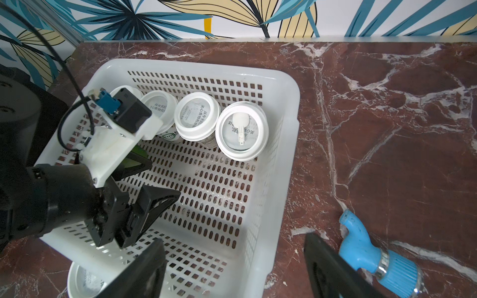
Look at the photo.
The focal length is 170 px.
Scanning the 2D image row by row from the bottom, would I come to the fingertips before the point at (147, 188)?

yes

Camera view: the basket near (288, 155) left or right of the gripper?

right

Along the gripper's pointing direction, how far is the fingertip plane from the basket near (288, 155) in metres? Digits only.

0.089

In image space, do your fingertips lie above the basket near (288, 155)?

no

